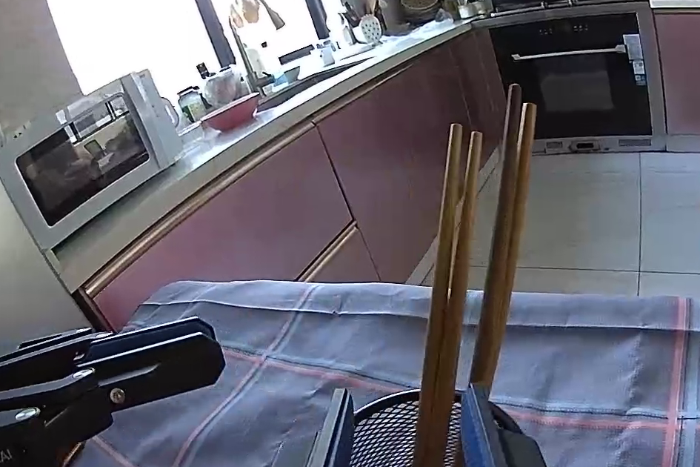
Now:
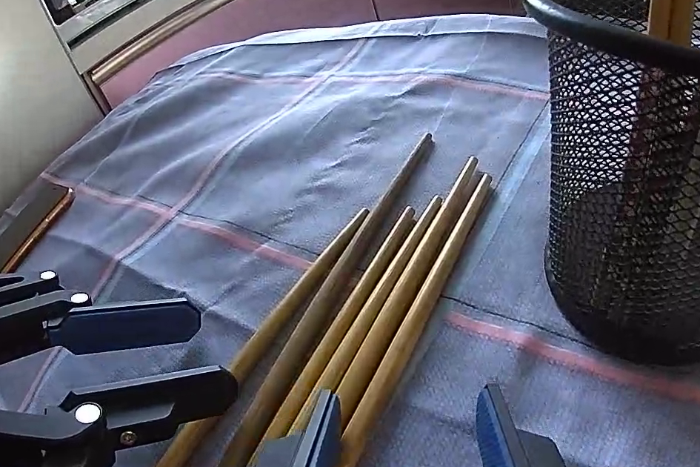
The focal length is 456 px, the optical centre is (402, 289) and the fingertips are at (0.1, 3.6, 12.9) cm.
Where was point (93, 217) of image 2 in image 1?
out of view
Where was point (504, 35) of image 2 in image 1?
[398, 318]
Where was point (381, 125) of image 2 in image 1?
[296, 429]
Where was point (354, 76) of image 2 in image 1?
[283, 361]
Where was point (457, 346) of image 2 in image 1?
out of view
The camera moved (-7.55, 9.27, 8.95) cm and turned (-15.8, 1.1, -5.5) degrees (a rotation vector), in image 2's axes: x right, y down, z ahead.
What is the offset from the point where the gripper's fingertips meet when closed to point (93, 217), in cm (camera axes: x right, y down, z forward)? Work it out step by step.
In image 1: out of view, so can't triangulate
Depth by eye ≈ 25.7 cm
Right of the camera ≈ -21.1 cm
Down from the camera ≈ -4.9 cm
From the fingertips = (right, down, depth) − fingertips = (-21.1, -4.9, 25.7) − (0.1, 3.6, 12.9) = (-21.2, -8.5, 12.8) cm
Would the fingertips close on that exact spot? no
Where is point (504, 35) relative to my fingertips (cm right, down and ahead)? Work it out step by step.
In image 1: (398, 318)
Lens distortion: too large to triangulate
Depth by eye ≈ 26.8 cm
Right of the camera ≈ 6.9 cm
Down from the camera ≈ -17.1 cm
From the fingertips = (right, down, depth) − fingertips = (6.9, -17.1, 26.8) − (0.1, 3.6, 12.9) = (6.8, -20.7, 13.9) cm
Would the fingertips close on that exact spot? no
